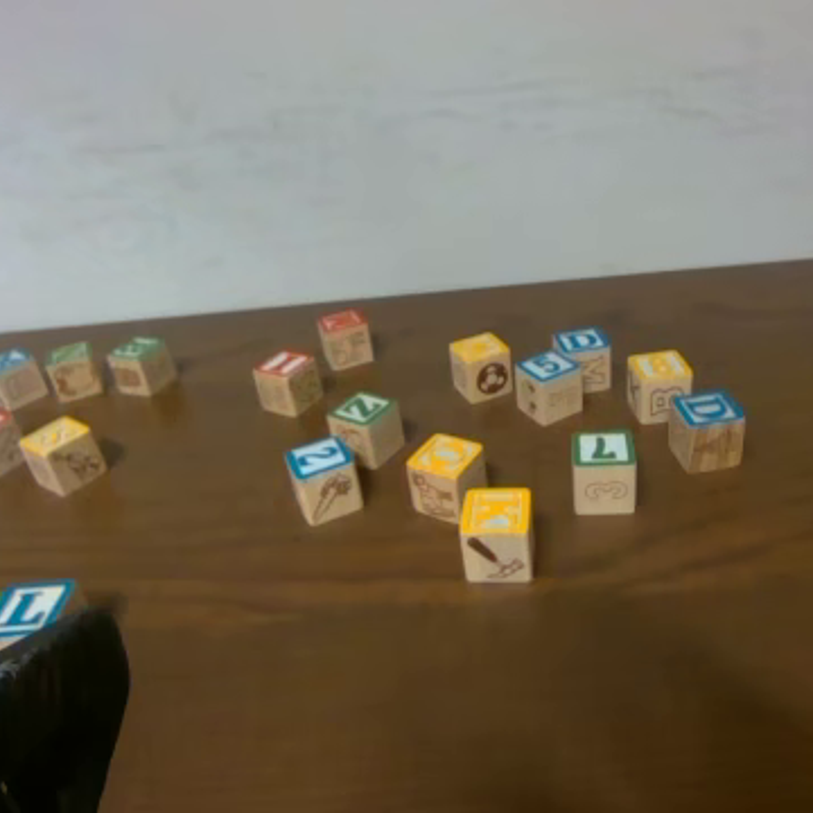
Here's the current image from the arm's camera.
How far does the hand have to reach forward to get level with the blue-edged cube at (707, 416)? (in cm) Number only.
26.8

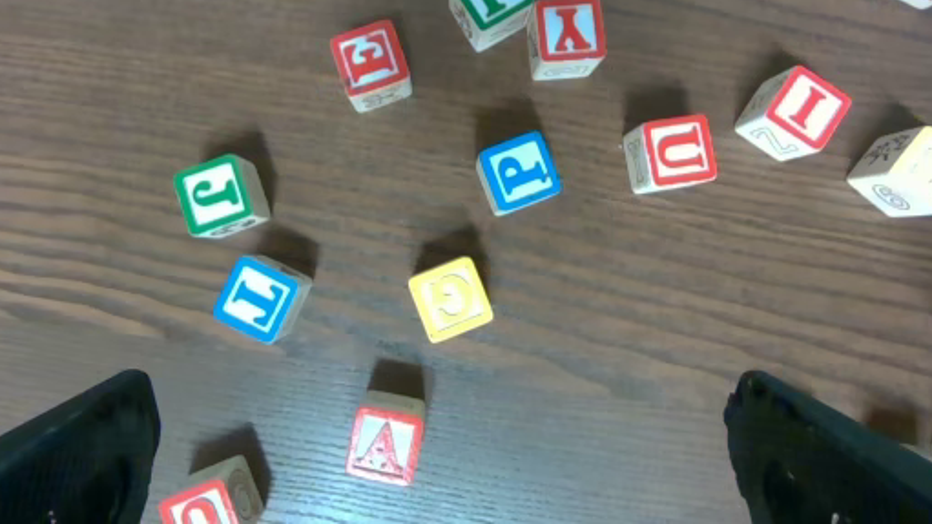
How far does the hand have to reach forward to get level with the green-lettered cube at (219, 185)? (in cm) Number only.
17.0

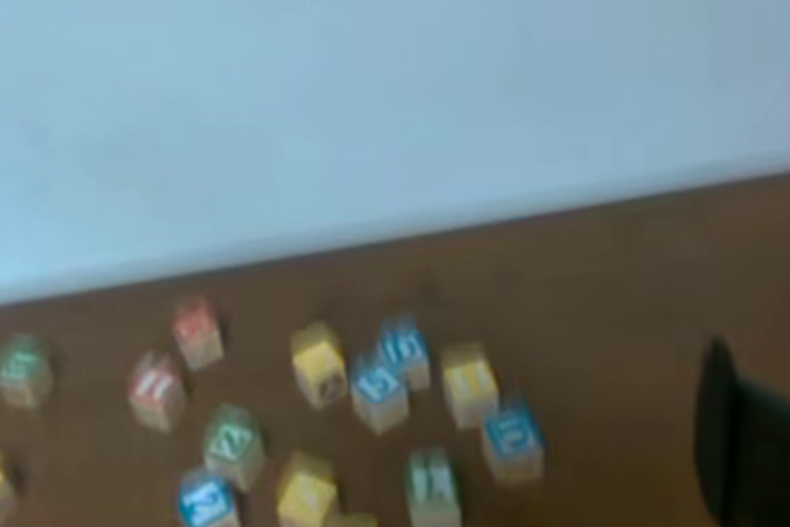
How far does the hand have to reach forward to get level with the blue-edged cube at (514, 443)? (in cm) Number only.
29.5

